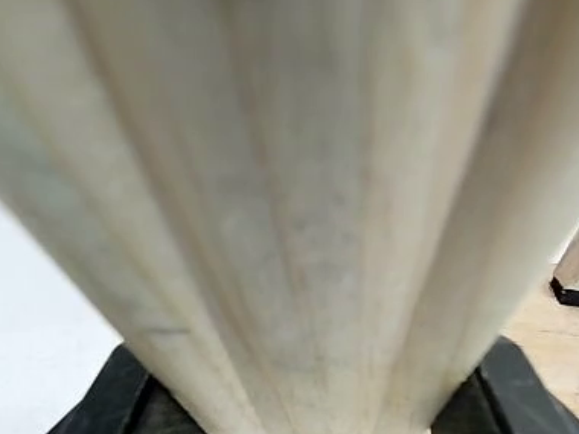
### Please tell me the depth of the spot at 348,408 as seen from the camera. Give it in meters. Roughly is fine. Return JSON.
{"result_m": 0.06}

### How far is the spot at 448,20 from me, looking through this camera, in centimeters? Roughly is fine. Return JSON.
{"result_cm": 3}

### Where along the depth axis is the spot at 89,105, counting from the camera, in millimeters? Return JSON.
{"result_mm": 38}

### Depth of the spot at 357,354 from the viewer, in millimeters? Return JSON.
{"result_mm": 55}

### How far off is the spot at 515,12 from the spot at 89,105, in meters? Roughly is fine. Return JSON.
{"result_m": 0.03}

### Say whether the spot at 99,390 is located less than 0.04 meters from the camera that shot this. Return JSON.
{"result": false}

